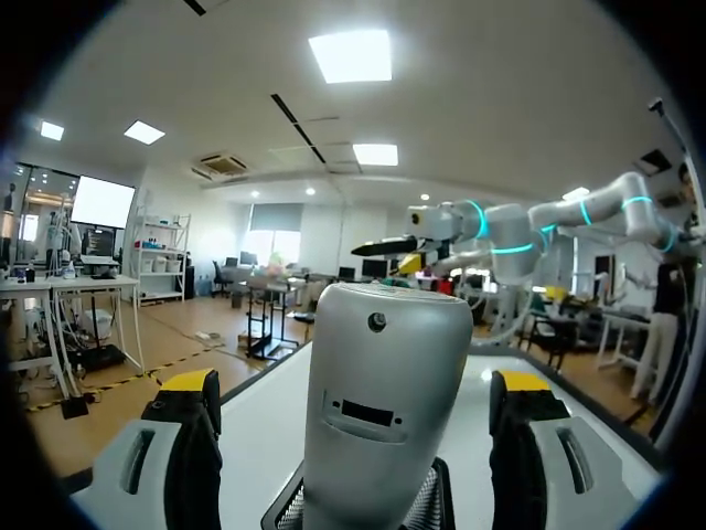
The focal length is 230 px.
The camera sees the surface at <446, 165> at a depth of 3.07 meters.
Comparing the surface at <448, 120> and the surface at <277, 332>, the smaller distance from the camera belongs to the surface at <448, 120>.
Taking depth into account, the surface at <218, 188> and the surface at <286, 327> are 3.44 meters apart.
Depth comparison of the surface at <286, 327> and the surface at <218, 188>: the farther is the surface at <218, 188>.
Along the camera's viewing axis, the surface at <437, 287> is 3.97 meters out.
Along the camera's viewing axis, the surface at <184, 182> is 3.71 meters out.
